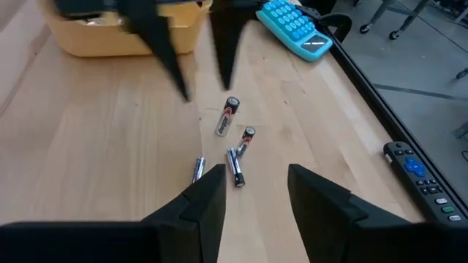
In the camera picture, the jaws need to travel toward the black remote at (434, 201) by going down.
In the camera picture, the jaws need to travel toward the yellow bin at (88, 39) by going up.
The approach depth from the fingertips to the yellow bin is about 0.202 m.
In the gripper's forward direction, the gap from the tips to the black remote measures 0.132 m.
The left/right gap between the gripper fingers and the yellow bin measures 0.184 m to the left.
